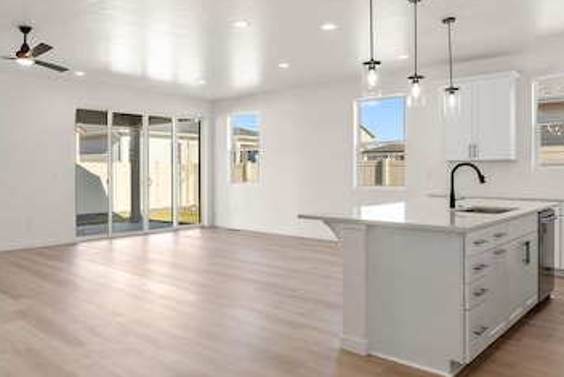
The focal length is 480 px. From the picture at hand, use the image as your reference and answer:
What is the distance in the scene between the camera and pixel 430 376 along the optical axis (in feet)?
10.2

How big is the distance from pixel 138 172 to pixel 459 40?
588 cm

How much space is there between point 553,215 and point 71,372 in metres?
4.43

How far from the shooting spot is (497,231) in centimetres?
356

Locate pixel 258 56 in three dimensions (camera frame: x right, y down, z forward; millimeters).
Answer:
(-317, -1730, 6209)

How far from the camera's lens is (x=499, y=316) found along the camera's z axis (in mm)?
3604

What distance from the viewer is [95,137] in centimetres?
820

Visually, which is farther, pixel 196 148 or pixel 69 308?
pixel 196 148

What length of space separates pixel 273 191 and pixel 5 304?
5.52m

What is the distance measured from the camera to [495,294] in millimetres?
3529

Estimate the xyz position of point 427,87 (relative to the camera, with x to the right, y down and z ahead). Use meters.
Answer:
(2.08, -1.49, 7.14)

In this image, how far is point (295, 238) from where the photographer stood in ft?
28.2

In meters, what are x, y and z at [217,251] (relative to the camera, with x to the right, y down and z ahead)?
(-0.99, 0.92, 7.21)

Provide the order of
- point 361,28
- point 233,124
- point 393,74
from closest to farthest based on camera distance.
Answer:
1. point 361,28
2. point 393,74
3. point 233,124

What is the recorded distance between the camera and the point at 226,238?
8.52 metres

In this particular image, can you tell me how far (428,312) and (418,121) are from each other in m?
4.58

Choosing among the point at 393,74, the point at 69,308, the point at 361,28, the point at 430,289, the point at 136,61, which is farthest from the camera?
the point at 393,74

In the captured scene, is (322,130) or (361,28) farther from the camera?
(322,130)

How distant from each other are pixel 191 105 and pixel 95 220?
3001 mm

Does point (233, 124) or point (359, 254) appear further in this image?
point (233, 124)

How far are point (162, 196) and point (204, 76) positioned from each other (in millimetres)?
3030

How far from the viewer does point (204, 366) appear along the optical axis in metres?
3.11

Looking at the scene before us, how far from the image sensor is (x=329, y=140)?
8330mm
